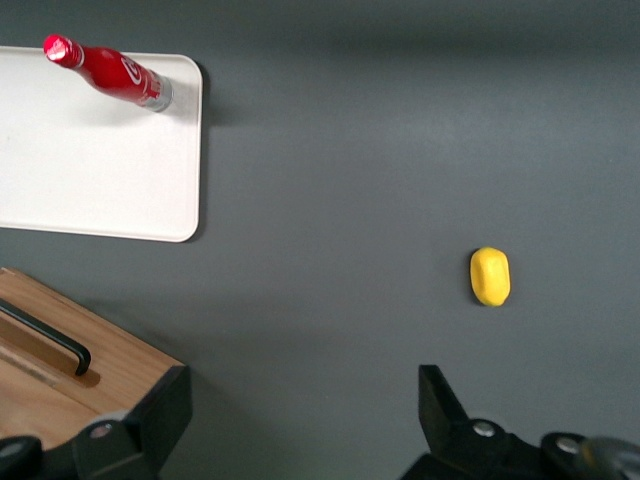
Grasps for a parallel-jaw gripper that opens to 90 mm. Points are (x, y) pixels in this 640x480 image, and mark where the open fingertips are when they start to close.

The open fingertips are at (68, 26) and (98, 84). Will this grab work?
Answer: Yes

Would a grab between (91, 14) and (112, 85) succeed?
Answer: No

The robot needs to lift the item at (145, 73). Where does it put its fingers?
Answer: [[68, 29], [87, 87]]

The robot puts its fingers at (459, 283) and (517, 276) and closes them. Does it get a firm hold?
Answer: Yes

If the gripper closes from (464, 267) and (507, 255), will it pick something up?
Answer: Yes

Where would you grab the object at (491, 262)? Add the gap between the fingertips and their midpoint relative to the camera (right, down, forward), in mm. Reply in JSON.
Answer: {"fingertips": [[464, 278], [511, 272]], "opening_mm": 65, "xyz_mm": [231, 49, 544]}

